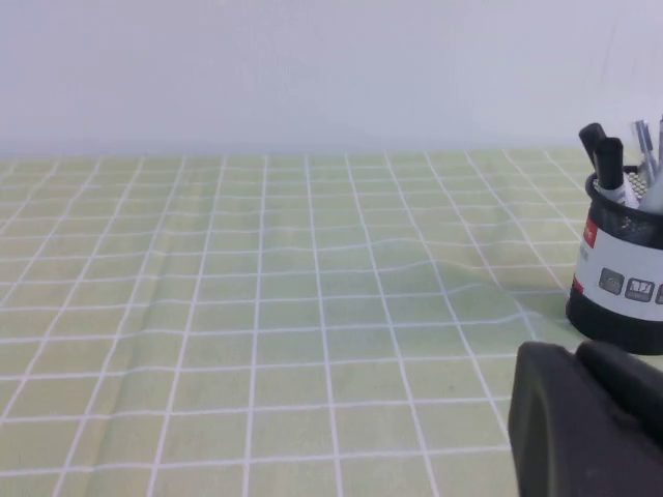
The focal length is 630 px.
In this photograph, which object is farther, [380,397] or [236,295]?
[236,295]

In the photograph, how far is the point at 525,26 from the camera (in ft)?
2.360

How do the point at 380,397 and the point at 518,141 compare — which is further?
the point at 518,141

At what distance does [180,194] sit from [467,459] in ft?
1.444

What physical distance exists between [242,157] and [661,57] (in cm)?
50.9

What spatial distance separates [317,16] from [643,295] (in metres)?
0.470

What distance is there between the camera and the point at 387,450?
34.9 centimetres

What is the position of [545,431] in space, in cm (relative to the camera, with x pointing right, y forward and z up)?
(3.1, 9.0, -2.5)

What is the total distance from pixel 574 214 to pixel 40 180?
0.571m

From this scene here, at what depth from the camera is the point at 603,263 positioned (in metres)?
0.415

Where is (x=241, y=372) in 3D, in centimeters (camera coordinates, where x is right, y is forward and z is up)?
(-5.5, 41.1, -7.6)

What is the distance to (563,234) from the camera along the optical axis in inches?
22.46

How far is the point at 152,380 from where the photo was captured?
406 mm

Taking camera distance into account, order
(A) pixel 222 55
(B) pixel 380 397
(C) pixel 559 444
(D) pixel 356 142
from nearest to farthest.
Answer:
(C) pixel 559 444
(B) pixel 380 397
(A) pixel 222 55
(D) pixel 356 142

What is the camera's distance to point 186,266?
0.535m

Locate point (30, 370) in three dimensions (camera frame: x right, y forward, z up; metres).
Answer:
(-0.195, 0.418, -0.075)

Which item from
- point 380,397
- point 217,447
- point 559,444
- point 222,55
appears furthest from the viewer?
point 222,55

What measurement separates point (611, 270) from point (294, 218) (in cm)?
29.8

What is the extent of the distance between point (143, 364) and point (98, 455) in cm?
7.8

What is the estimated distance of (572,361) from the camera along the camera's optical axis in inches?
4.09

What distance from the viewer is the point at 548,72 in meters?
0.747

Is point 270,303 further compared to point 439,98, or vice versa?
point 439,98

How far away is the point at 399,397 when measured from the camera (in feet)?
1.268
